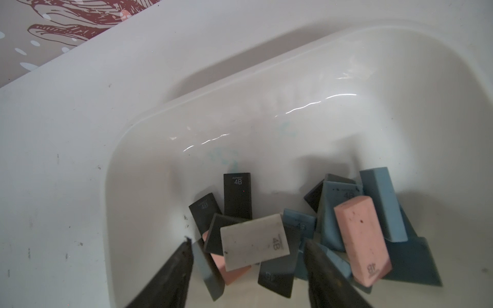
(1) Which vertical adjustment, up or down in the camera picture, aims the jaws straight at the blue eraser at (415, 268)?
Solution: Move the hand down.
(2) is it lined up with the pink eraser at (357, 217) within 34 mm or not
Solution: No
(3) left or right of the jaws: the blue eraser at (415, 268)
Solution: Right.
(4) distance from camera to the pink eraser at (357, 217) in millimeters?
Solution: It's roughly 109 mm from the lens.
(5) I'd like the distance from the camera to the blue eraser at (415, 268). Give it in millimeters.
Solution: The camera is 109 mm from the blue eraser at (415, 268).
